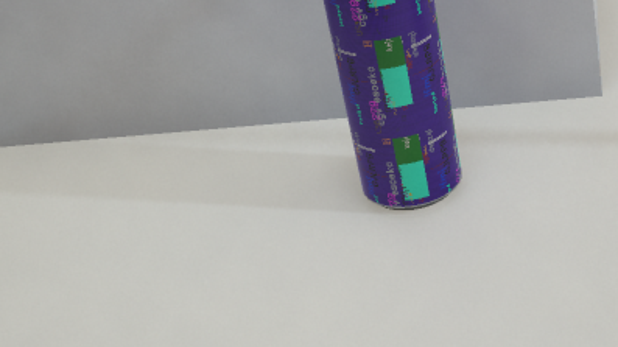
### What distance is the surface at (126, 8) from the camera at, in metres? Digits only.
0.707

### Depth to the can near (391, 69), please. (in metres) Digits only.
0.572

### Say the depth of the surface at (168, 3). (in metres) Digits only.
0.700

### How far away does the surface at (480, 42) sit from the point where this was shot, in metres? Digits only.
0.676

### Say the depth of the surface at (49, 299). (in metres) Digits only.
0.614

